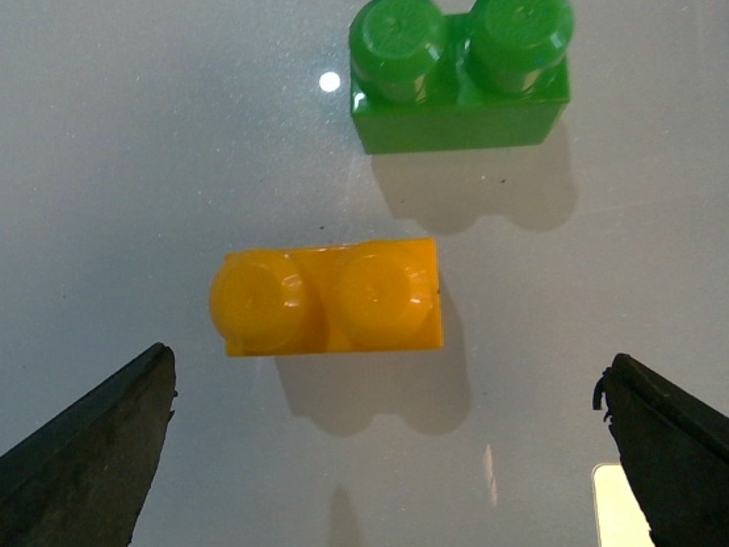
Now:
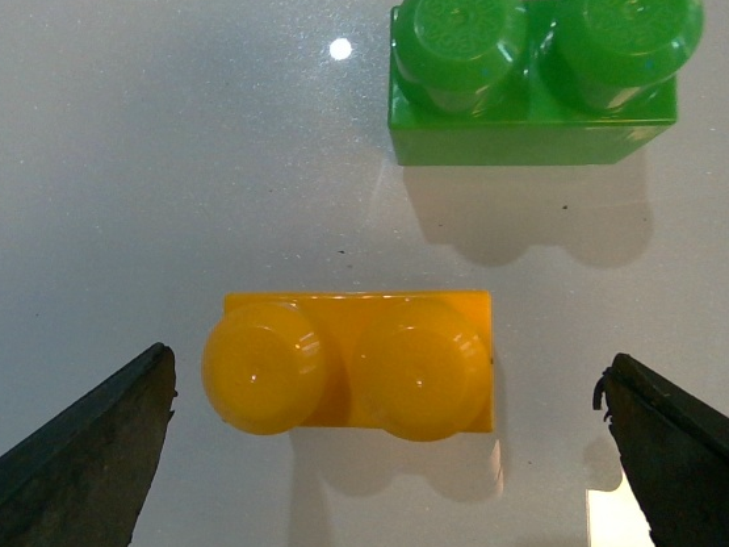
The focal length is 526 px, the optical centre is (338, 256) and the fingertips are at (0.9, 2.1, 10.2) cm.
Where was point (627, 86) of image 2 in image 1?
[527, 71]
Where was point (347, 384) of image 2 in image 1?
[325, 318]
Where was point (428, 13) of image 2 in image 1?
[373, 24]
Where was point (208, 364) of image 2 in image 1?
[214, 296]
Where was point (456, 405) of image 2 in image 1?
[405, 312]
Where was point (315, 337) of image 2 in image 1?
[299, 278]
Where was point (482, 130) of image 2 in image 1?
[424, 114]
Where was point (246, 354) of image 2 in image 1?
[243, 285]
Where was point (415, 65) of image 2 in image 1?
[367, 66]
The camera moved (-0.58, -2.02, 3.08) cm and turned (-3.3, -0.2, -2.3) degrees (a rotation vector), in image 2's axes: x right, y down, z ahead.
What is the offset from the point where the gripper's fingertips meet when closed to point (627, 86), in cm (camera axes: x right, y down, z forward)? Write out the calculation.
Same point in image 1: (527, 71)
Lens distortion: small
Corrected for the turn = (527, 71) rotated by (3.3, 0.2, 2.3) degrees = (541, 44)
Parallax in x = 541 - 627 = -86 px
Pixels from centre = 541 - 338 = 203 px
Depth = (focal length × move right - pixels from centre × move ahead) / parallax = (526 × (-0.58) - 203 × 3.08) / (-86) = (-305.08 - 625.24) / (-86) = -930.32 / (-86) = 10.8 cm
Right of the camera = (x - centre x) × depth / focal length = (627 - 338) × 10.8 / 526 = 5.9 cm
Down from the camera = (y - centre y) × depth / focal length = (86 - 256) × 10.8 / 526 = -3.5 cm
From the fingertips = (right, down, depth) - fingertips = (5.9, -3.5, 10.8) - (0.9, 2.1, 10.2) = (5.0, -5.6, 0.6) cm
Is that point where the fingertips would close? no
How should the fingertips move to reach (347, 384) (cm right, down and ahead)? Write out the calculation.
Same point in image 1: (325, 318)
Lens distortion: small
Corrected for the turn = (325, 318) rotated by (3.3, 0.2, 2.3) degrees = (325, 287)
Parallax in y = 287 - 384 = -97 px
Pixels from centre = 287 - 256 = 31 px
Depth = (focal length × move down - pixels from centre × move ahead) / parallax = (526 × (-2.02) - 31 × 3.08) / (-97) = (-1062.52 - 95.48) / (-97) = -1158 / (-97) = 11.9 cm
Right of the camera = (x - centre x) × depth / focal length = (347 - 338) × 11.9 / 526 = 0.2 cm
Down from the camera = (y - centre y) × depth / focal length = (384 - 256) × 11.9 / 526 = 2.9 cm
From the fingertips = (right, down, depth) - fingertips = (0.2, 2.9, 11.9) - (0.9, 2.1, 10.2) = (-0.7, 0.8, 1.7) cm
Is that point where the fingertips would close? maybe
